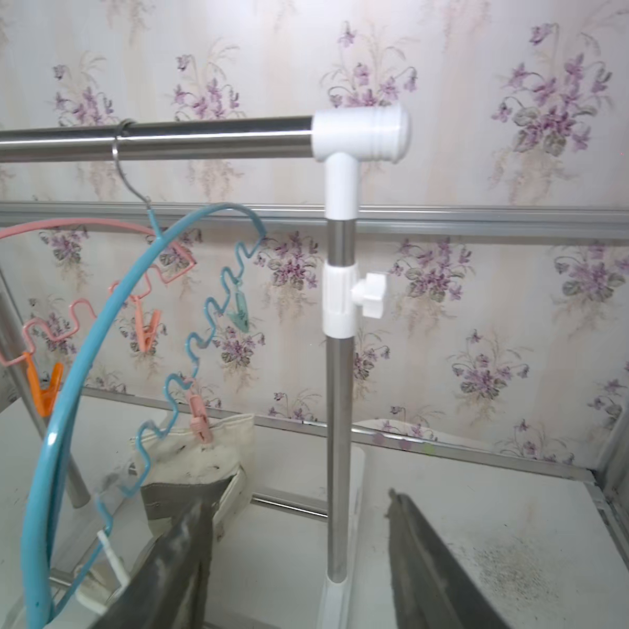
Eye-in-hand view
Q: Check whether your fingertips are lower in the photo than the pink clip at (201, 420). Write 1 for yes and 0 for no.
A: 1.
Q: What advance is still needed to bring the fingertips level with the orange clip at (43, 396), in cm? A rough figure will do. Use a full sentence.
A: Projected onto the approach axis, the distance from the fingertips to the orange clip at (43, 396) comes to 26 cm.
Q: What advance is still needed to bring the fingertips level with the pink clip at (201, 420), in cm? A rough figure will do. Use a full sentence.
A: Projected onto the approach axis, the distance from the fingertips to the pink clip at (201, 420) comes to 24 cm.
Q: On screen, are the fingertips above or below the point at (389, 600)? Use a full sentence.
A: In the picture, the fingertips are above the point at (389, 600).
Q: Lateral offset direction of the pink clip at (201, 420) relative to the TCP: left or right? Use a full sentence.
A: To center on the pink clip at (201, 420), the arm must translate left.
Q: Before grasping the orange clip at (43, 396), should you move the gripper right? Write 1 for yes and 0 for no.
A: 0
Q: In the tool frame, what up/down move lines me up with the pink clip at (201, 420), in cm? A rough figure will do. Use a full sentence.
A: For the arm to point straight at the pink clip at (201, 420), its up/down shift in the gripper frame is 19 cm down.
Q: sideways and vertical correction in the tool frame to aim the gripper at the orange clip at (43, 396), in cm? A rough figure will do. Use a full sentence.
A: Aligning the claw with the orange clip at (43, 396) in gripper coordinates takes 29 cm to the left and 17 cm down.
